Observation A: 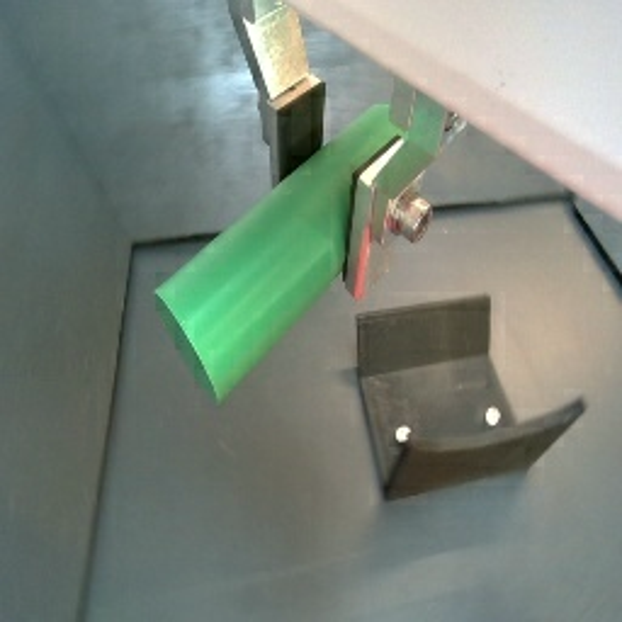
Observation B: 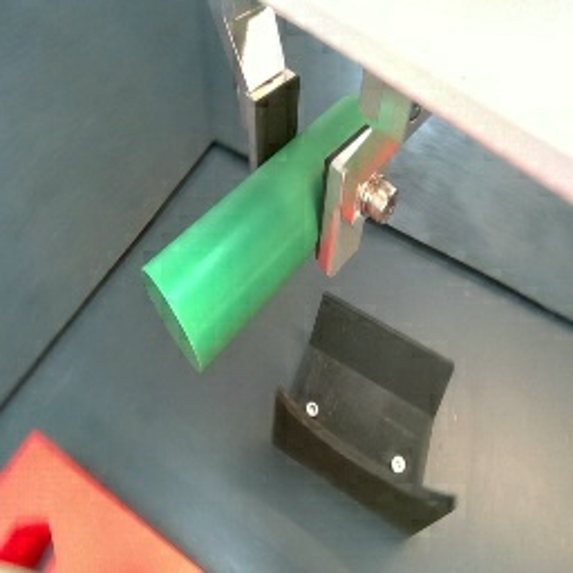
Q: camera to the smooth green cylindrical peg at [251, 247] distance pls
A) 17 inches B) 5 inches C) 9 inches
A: B)
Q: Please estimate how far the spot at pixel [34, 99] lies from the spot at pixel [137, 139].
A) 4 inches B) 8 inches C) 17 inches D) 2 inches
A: A)
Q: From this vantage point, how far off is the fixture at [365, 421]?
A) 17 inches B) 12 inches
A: B)
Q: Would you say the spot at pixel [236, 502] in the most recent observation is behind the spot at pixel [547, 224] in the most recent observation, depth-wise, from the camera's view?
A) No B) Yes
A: A)
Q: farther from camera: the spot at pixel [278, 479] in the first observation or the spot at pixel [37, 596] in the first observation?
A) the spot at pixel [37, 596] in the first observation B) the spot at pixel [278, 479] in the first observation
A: B)
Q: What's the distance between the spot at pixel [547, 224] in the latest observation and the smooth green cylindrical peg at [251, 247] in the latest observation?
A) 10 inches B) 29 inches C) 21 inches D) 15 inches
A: D)
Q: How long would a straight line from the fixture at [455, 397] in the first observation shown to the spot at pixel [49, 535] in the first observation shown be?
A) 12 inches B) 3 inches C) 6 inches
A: A)
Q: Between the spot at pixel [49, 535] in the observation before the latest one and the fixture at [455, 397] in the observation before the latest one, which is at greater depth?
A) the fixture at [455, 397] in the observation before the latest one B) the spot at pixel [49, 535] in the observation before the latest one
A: A)
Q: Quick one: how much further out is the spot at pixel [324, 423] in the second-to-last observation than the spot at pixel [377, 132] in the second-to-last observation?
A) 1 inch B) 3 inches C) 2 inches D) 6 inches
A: D)
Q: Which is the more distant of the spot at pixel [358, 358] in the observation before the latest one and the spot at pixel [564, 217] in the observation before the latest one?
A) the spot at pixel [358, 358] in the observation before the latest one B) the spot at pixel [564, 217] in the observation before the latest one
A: B)
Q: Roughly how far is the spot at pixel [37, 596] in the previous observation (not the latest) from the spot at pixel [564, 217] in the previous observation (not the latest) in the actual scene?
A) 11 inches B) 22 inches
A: B)
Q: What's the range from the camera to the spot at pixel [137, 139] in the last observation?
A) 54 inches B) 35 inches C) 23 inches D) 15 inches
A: D)
